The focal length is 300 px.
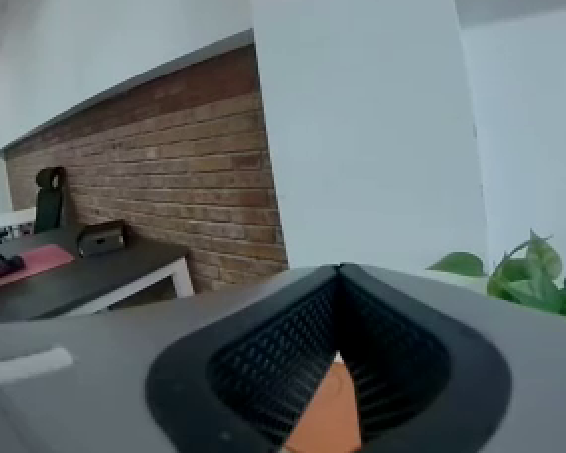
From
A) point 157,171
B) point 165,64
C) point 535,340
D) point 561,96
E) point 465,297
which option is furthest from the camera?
point 157,171

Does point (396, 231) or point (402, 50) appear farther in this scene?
point (396, 231)

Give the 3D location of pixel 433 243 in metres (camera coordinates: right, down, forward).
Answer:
(0.256, 0.042, 0.491)

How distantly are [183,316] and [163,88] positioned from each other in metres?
1.23

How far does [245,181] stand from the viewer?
981 millimetres

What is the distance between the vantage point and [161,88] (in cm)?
109.3

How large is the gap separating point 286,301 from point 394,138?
44.5 centimetres

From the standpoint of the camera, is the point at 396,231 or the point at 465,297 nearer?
the point at 465,297

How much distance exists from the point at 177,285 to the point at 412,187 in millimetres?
1117

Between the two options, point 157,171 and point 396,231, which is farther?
point 157,171

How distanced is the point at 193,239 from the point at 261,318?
4.025 ft

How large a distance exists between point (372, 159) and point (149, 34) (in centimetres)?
87.1

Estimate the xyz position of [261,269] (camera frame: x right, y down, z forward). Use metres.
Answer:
(-0.075, 0.146, 1.082)

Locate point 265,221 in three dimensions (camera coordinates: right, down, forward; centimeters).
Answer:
(-5.7, -1.5, 98.9)

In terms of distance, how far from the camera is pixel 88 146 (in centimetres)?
166.5

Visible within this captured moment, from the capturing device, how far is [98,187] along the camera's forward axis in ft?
5.58

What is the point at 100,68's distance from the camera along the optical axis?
3.627 ft

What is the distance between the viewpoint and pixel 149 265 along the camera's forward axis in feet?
4.04

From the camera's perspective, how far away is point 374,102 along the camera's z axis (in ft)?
1.50

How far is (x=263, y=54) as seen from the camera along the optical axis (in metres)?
0.55

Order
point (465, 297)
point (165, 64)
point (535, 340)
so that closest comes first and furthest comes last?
point (535, 340)
point (465, 297)
point (165, 64)

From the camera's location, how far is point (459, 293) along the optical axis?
0.274 ft

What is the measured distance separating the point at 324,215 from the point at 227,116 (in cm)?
53.7
